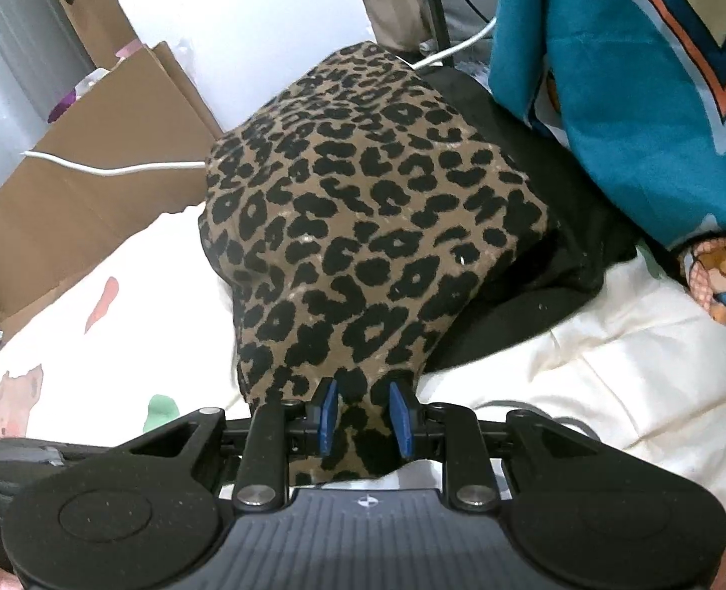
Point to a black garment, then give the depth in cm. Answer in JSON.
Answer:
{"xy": [548, 270], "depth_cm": 18.2}

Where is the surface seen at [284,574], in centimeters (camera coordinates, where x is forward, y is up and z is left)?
(3.9, -3.7, 1.1)

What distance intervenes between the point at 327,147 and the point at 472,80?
0.20m

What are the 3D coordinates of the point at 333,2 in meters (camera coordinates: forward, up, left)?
(0.306, 0.309, 0.034)

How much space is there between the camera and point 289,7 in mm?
302

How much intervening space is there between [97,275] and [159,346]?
10.01 inches

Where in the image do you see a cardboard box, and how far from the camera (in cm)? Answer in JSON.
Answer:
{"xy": [94, 217], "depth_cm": 44.2}

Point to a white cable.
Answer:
(122,169)

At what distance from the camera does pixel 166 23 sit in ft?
0.92

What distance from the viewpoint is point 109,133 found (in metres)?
0.34

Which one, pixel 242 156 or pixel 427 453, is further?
pixel 242 156

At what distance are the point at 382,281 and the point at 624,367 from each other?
0.447 feet

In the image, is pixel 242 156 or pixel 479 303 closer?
pixel 479 303

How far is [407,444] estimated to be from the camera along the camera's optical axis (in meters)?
0.09

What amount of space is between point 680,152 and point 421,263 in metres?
0.17

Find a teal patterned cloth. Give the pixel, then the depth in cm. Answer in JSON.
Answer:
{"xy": [624, 84], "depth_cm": 14.6}

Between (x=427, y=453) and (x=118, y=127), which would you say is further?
(x=118, y=127)

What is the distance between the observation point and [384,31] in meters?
0.53

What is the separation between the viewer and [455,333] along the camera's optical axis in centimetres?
18.6

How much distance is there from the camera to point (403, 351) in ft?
0.57

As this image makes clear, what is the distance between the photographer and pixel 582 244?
0.609ft

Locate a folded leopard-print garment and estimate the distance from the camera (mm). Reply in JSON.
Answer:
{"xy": [364, 219], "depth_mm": 211}
